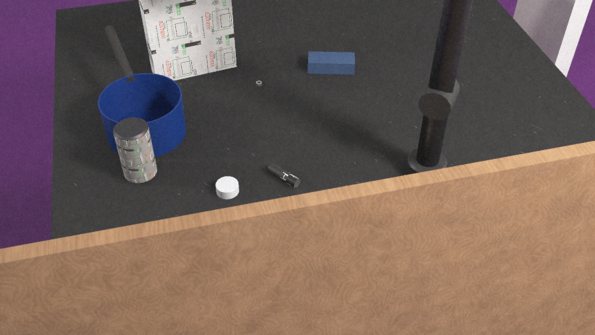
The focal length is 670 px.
Question: Estimate the camera's range to the pot at (143, 102).
Answer: 1.48 meters

Question: How far away does the spot at pixel (430, 126) sit from the point where this was shot?
Answer: 1.24 meters

Question: Estimate depth: the cylinder at (227, 187).
Answer: 1.29 meters

Question: What depth does the camera see the can at (135, 149) at?
Answer: 1.26 meters

Question: Determine whether the battery at (283, 175) is located at a distance greater than 2 meters from the camera. True or false?
Answer: false

